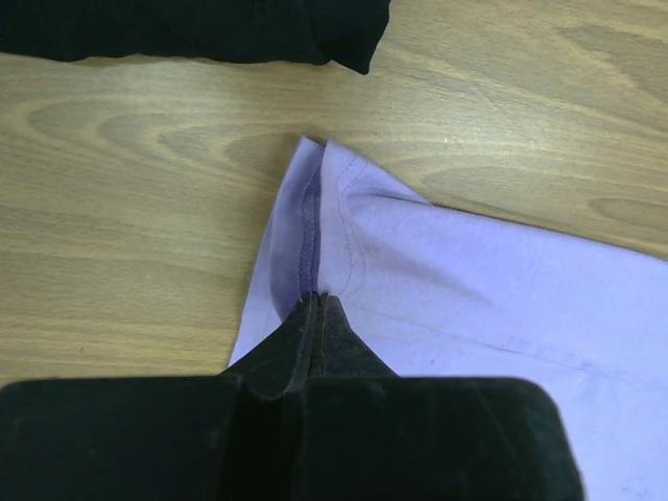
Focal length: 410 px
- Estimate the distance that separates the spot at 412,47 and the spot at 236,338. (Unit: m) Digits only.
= 0.161
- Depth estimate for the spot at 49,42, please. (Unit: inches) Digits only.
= 5.7
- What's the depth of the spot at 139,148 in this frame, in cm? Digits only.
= 17.2
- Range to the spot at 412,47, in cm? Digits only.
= 17.5
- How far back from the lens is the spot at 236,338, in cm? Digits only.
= 21.0
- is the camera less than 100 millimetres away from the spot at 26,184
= no
